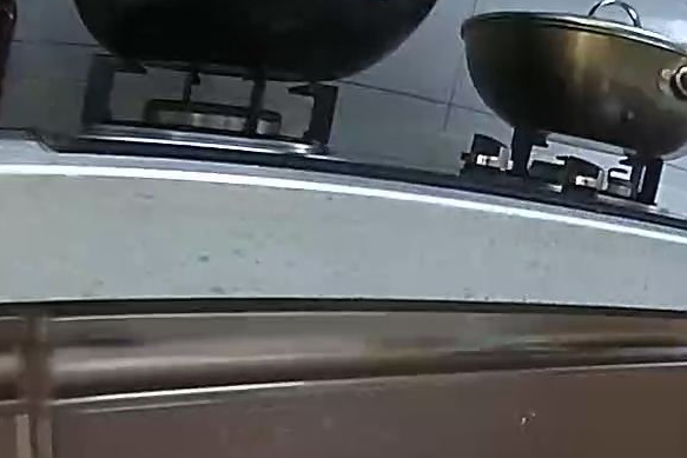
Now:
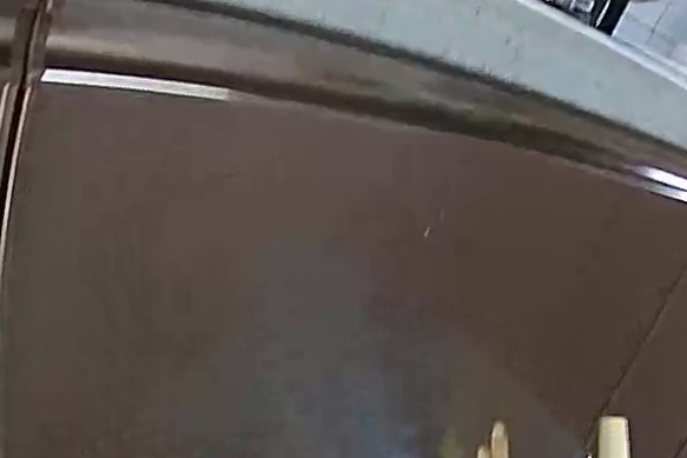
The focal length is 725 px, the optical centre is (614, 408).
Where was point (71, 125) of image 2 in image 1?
[94, 445]
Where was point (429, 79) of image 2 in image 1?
[459, 320]
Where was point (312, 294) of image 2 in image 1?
out of view
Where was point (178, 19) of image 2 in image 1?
[177, 321]
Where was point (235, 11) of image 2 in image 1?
[234, 302]
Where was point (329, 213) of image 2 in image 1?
out of view
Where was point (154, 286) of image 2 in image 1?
out of view
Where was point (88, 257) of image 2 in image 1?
out of view
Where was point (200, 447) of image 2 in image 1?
out of view
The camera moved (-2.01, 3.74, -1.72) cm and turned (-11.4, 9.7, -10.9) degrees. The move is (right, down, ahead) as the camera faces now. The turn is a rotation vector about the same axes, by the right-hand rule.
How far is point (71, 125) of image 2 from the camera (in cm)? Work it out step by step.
Match in image 1: (94, 445)
Lens distortion: too large to triangulate
Depth by eye ≈ 19.2 cm
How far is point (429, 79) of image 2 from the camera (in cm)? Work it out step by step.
Match in image 1: (459, 320)
Lens distortion: too large to triangulate
Depth by eye ≈ 31.3 cm
